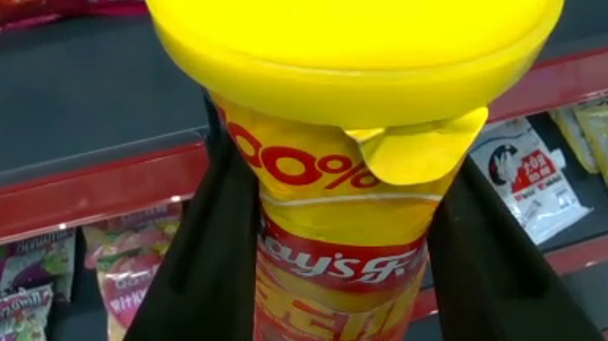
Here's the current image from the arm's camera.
- What is the distance between the camera and the surface at (59, 119)? Roughly is fine. Use a full sentence.
- As far as I can tell, the surface at (59, 119) is 0.37 meters from the camera.
- What is the distance between the camera and the surface at (45, 266)? Roughly is fine. Use a full sentence.
- As far as I can tell, the surface at (45, 266) is 0.75 meters from the camera.
- What is the distance between the camera and the surface at (111, 134)? Roughly is fine. Use a full sentence.
- As far as I can tell, the surface at (111, 134) is 0.35 meters from the camera.
- What is the distance between the camera and the surface at (93, 273)? Roughly is fine. Use a full sentence.
- As far as I can tell, the surface at (93, 273) is 0.74 meters from the camera.
- What is the distance between the camera and the surface at (65, 297)? Roughly is fine. Use a full sentence.
- As far as I can tell, the surface at (65, 297) is 0.71 meters from the camera.
